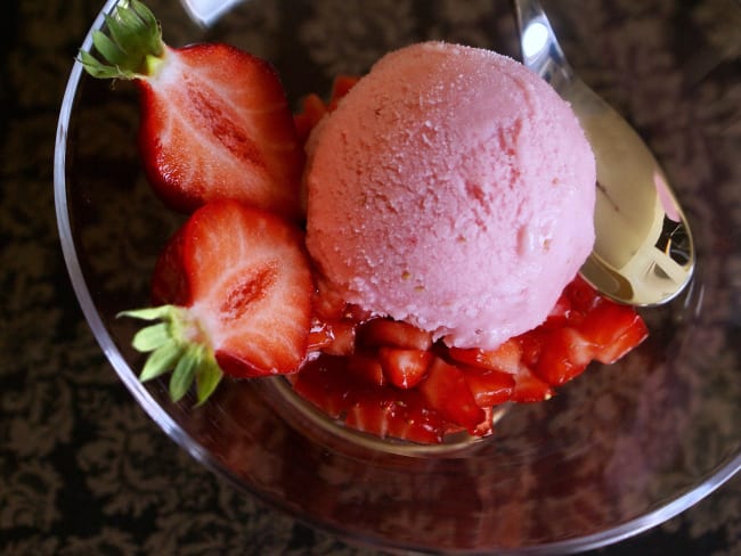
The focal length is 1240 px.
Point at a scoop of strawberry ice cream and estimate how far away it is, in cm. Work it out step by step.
Position in the image: (450, 195)
Endpoints: (375, 65), (530, 327)
Apparent span = sqrt((530 - 375)^2 + (327 - 65)^2) = 304 px
Actual span: about 5.7 cm
Depth = focal length * actual span / apparent span = 1240 * 5.7 / 304 = 23.2 cm
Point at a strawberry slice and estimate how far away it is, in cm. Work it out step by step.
Position in the image: (230, 299)
Endpoints: (178, 397), (274, 214)
Apparent span = sqrt((274 - 178)^2 + (397 - 214)^2) = 207 px
Actual span: about 3.7 cm
Depth = focal length * actual span / apparent span = 1240 * 3.7 / 207 = 22.2 cm
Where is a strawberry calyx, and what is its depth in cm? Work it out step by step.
Position in the image: (176, 351)
Endpoints: (144, 309), (210, 395)
Apparent span = sqrt((210 - 144)^2 + (395 - 309)^2) = 108 px
Actual span: about 1.9 cm
Depth = focal length * actual span / apparent span = 1240 * 1.9 / 108 = 21.8 cm
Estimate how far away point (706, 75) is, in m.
0.277
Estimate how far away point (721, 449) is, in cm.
25.5
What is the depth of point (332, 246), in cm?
23.6
